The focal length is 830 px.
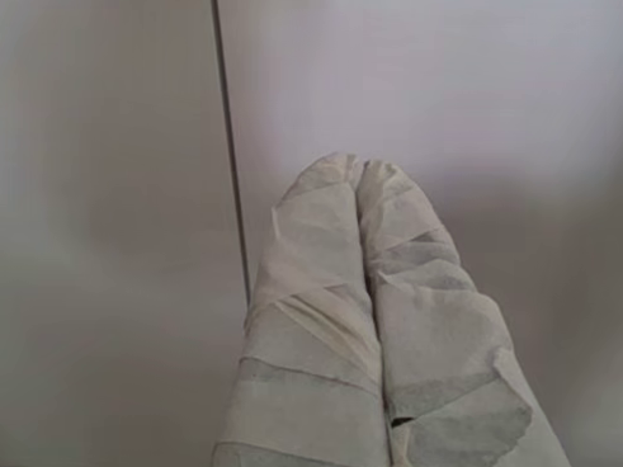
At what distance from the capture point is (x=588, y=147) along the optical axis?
55.7 centimetres

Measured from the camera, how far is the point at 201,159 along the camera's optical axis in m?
0.575

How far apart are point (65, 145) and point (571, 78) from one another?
1.109 ft

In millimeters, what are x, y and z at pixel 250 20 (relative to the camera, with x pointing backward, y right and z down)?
(-492, -37, -127)

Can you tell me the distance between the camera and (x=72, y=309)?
0.709 meters

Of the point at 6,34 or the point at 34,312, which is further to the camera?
the point at 34,312

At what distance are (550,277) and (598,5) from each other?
9.59 inches

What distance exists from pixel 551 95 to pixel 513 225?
0.119m

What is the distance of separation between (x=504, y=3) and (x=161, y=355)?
0.450 meters

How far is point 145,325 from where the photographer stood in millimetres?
725

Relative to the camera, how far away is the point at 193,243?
642mm

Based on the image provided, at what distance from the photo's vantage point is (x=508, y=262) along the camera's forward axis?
2.115 ft

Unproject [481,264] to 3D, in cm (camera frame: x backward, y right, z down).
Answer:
(-64.8, 13.2, 2.4)

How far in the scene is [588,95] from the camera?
52.5 centimetres

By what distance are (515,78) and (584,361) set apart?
0.327 meters

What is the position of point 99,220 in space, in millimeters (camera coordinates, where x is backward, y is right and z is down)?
(-624, -162, -10)

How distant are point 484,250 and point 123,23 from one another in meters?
0.316

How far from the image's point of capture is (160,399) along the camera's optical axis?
81.9cm

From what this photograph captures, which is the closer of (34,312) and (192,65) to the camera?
(192,65)

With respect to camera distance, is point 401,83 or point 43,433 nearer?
point 401,83

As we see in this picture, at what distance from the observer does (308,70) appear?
51.7 centimetres
